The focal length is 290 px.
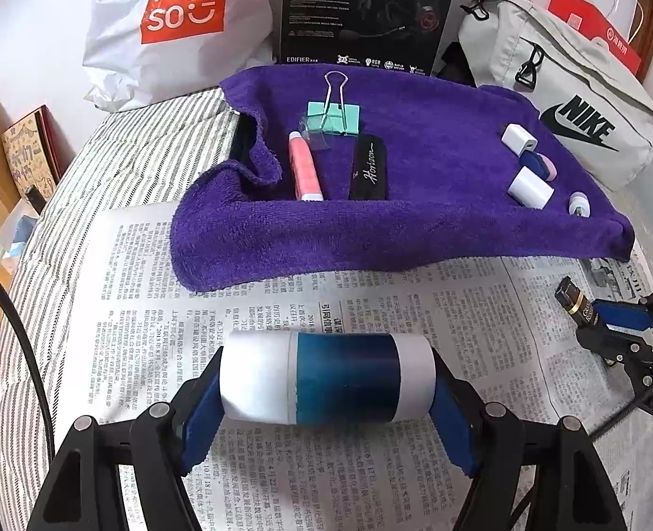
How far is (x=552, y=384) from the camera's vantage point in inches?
4.72

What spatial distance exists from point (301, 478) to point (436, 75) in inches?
20.97

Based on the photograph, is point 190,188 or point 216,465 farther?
point 190,188

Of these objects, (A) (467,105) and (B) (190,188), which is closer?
(B) (190,188)

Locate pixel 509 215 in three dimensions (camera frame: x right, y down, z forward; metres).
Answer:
(0.103, -0.029, 0.138)

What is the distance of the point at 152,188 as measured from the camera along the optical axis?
0.597ft

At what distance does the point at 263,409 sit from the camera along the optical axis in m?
0.086

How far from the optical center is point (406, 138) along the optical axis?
0.224m

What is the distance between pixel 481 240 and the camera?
147mm

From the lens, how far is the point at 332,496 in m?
0.089

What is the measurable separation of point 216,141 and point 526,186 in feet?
0.816

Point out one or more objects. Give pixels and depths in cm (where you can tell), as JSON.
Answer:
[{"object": "Miniso bag", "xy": [176, 19]}, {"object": "purple towel", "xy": [426, 231], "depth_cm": 13.8}, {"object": "Nike pouch", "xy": [582, 104]}, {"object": "pink tube", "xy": [305, 170], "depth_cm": 16.5}, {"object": "mint binder clip", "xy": [337, 120], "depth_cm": 21.2}, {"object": "black Edifier box", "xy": [365, 0]}]

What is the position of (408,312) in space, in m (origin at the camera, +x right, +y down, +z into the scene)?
(0.042, 0.024, 0.142)

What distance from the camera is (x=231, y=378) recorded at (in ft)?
0.283

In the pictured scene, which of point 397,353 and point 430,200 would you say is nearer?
point 397,353

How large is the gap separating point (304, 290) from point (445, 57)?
48.2cm

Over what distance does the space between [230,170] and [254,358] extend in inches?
3.64

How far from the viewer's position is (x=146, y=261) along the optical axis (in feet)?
0.467
